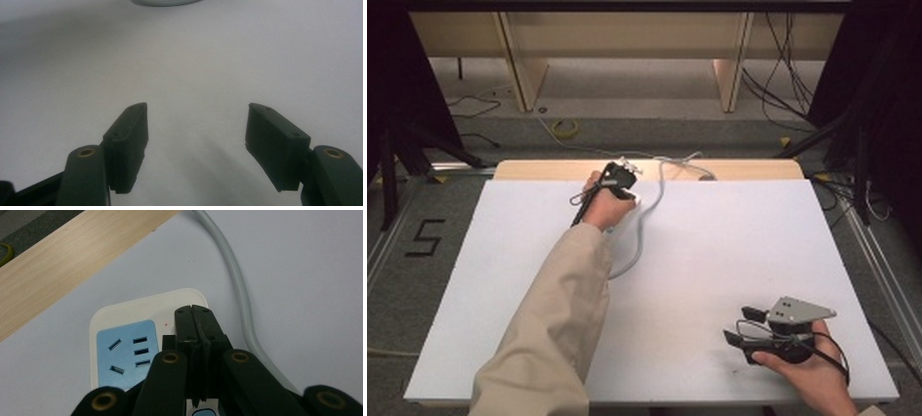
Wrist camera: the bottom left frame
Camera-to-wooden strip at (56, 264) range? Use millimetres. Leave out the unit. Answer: 208
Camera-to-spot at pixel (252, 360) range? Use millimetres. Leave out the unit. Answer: 71
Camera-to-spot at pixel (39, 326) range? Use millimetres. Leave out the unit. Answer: 160
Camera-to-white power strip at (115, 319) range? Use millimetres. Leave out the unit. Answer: 122
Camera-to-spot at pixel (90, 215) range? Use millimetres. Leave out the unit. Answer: 227
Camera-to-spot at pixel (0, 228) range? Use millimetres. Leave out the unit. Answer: 1212
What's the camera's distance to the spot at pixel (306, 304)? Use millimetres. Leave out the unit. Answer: 144
